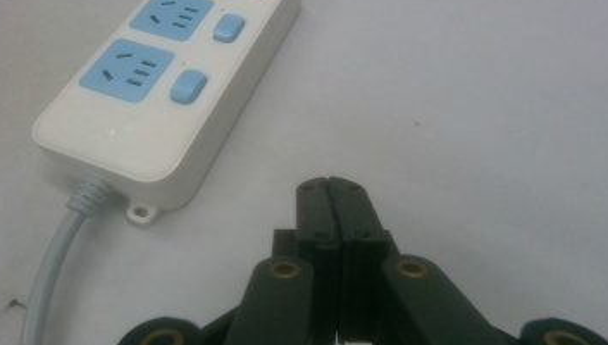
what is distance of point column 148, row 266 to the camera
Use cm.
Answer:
around 15.8 cm
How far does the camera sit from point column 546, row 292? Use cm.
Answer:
around 15.8 cm
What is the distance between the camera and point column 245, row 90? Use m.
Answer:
around 0.195 m
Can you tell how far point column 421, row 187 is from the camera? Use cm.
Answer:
around 18.2 cm
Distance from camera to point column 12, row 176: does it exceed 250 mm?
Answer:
no
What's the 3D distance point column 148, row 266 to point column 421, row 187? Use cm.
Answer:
around 13.0 cm
